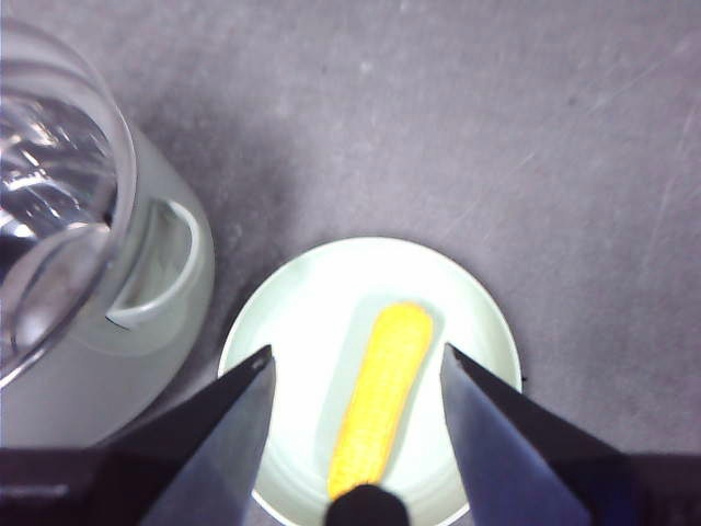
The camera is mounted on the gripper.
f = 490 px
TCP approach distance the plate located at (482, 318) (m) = 0.19
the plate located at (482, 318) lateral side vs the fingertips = right
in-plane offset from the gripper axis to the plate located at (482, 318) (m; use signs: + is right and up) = [0.09, -0.09]
